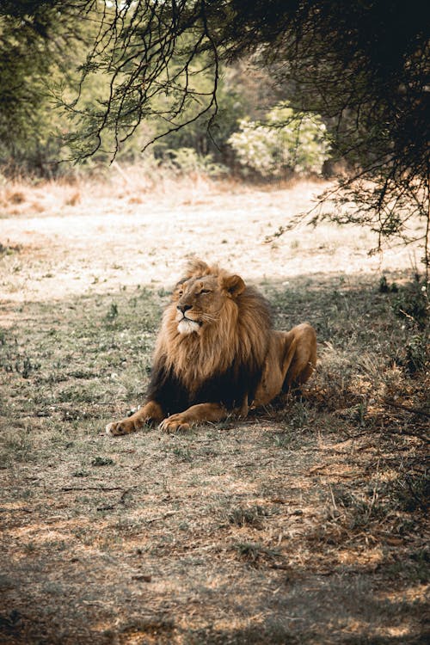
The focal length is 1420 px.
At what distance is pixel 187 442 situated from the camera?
1125 cm

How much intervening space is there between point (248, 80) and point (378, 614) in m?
61.1

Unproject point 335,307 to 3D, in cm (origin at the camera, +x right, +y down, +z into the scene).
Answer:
(172, -21, 2016)

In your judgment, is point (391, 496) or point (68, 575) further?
point (391, 496)

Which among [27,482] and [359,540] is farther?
[27,482]

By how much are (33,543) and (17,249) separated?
2560cm

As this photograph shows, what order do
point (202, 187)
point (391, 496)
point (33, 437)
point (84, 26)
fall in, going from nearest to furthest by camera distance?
point (391, 496)
point (33, 437)
point (84, 26)
point (202, 187)

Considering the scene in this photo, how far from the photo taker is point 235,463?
10.4 metres

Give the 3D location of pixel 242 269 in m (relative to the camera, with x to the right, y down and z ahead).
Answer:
(0.55, -1.08, 29.00)

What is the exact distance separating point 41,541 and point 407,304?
427 inches

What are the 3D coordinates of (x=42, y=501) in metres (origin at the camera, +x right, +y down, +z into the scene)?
(-1.12, 1.16, 9.19)

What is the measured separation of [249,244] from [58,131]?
20.8 meters

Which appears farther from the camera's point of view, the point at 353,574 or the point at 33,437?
the point at 33,437

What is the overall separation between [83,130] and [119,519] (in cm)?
389

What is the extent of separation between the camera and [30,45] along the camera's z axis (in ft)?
100

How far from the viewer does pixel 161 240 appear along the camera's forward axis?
116ft

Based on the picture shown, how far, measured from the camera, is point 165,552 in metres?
7.68

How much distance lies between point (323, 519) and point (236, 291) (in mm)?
4671

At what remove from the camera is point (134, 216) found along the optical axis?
4378 centimetres

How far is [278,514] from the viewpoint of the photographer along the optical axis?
848 centimetres

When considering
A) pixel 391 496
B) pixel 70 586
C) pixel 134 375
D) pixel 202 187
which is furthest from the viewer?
pixel 202 187

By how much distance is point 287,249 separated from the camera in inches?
1267

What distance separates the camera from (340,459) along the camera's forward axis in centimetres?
1032
